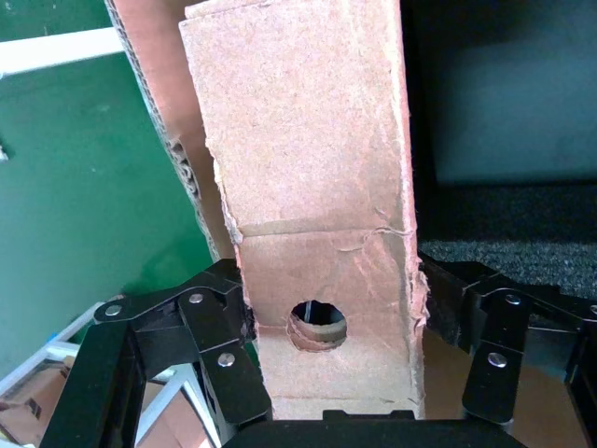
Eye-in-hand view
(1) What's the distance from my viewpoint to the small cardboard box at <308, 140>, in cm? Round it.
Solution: 11cm
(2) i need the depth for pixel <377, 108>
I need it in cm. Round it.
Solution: 10cm
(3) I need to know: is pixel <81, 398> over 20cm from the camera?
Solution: nope
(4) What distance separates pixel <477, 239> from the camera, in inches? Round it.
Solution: 11in
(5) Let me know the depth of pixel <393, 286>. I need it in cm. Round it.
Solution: 12cm
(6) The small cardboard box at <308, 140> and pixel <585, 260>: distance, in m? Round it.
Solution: 0.24m
